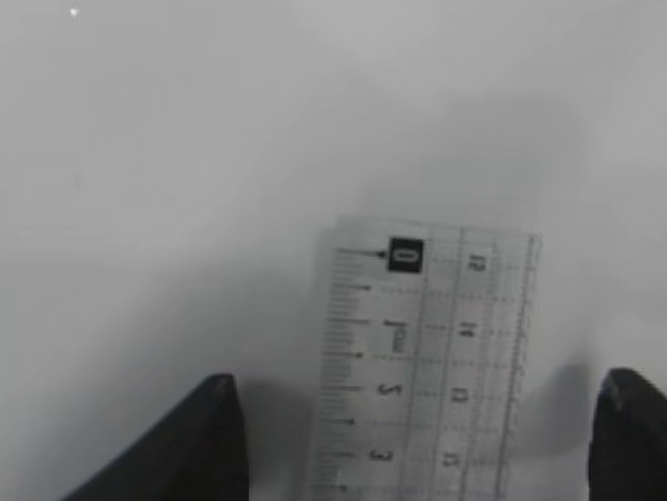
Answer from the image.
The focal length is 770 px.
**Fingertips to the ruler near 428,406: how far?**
Something like 0.004 m.

